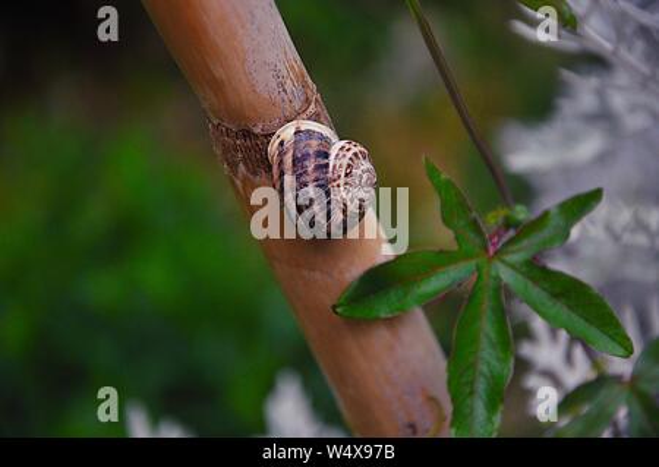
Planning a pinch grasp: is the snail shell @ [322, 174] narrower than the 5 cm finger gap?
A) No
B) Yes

B)

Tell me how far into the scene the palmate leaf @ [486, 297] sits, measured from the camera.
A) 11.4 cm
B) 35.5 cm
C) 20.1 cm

B)

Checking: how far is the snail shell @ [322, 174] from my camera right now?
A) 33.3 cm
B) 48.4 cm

A)

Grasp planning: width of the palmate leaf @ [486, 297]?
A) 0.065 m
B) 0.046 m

A)

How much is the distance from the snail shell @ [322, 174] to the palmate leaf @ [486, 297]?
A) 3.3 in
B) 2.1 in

B)

